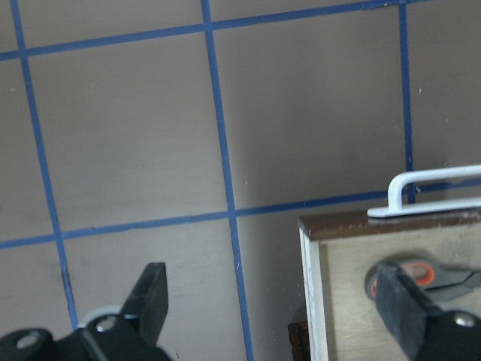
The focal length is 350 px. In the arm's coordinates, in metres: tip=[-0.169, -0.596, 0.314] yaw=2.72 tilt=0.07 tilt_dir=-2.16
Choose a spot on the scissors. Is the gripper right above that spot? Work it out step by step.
Scissors: pixel (445, 285)
Where the gripper would land: (257, 177)
Gap right in the image ~ 0.186 m
Gap up in the image ~ -0.096 m
Image right, in the arm's axes = (cos(yaw), sin(yaw)) = (cos(2.72), sin(2.72)) = (-0.912, 0.409)
Image up, in the arm's axes = (-sin(yaw), cos(yaw)) = (-0.409, -0.912)
Move = gap right * image right + gap up * image up = 0.186 * (-0.912, 0.409) + (-0.096) * (-0.409, -0.912) = (-0.130, 0.164) m
Target = tip + move = (-0.169, -0.596) + (-0.130, 0.164) = (-0.299, -0.432) m
Length of the move = sqrt((-0.130)**2 + 0.164**2) = 0.209 m
Lined up (within 0.02 m)? 0.209 >= 0.02, so no
